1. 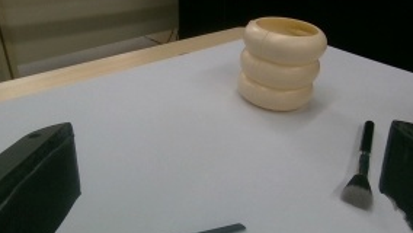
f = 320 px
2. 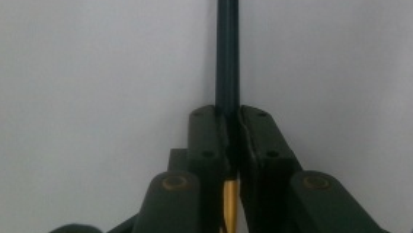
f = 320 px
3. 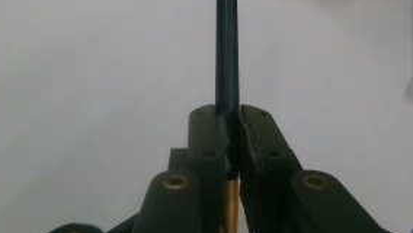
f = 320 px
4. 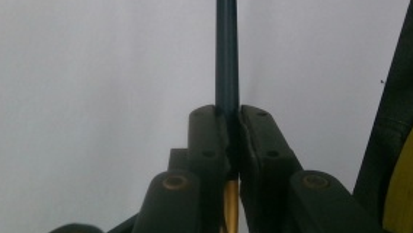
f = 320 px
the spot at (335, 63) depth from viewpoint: 8 inches.
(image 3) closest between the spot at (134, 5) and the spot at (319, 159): The spot at (319, 159).
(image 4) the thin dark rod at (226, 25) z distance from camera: 5 inches.
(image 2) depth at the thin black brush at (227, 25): 4 inches.
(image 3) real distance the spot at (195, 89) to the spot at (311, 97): 3 inches.
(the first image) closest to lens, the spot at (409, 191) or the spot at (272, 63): The spot at (409, 191).
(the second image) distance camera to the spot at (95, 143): 4 inches.
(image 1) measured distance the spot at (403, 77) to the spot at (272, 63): 12 inches.
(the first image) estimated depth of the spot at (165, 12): 72 inches.
